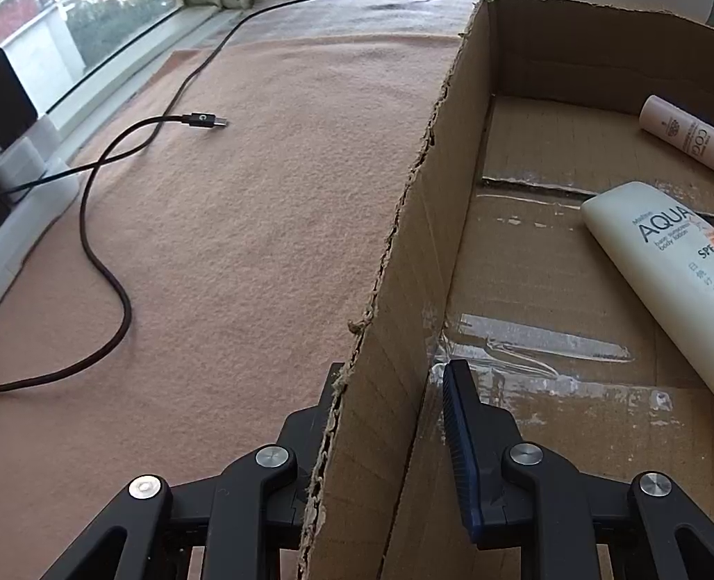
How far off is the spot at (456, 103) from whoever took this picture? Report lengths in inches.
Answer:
It's about 5.2 inches away.
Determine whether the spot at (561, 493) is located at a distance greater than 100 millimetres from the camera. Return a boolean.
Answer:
false
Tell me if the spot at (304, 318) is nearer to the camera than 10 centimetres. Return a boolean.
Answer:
false
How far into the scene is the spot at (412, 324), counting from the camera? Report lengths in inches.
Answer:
Somewhere near 4.3 inches.
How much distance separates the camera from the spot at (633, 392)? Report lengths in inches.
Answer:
That's 4.4 inches.
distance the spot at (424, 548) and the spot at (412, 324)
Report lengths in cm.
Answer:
approx 6.5 centimetres
